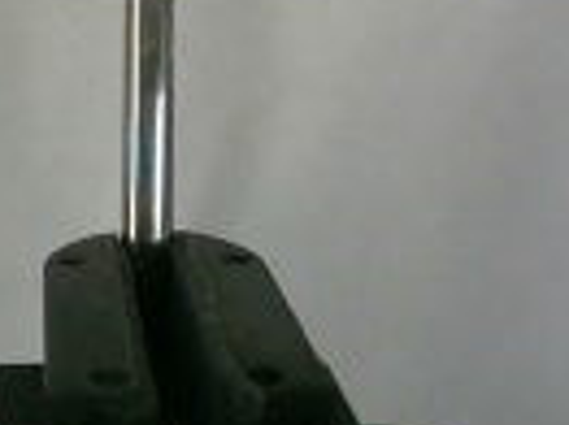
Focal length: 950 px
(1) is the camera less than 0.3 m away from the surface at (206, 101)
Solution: yes
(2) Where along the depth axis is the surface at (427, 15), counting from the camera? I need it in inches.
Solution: 5.9 in
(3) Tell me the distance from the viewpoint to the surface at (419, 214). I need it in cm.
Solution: 14.9 cm
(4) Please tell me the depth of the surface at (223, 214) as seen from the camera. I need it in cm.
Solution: 14.3 cm
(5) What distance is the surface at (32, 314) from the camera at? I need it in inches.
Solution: 5.4 in
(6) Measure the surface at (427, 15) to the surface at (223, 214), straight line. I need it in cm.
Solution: 4.2 cm
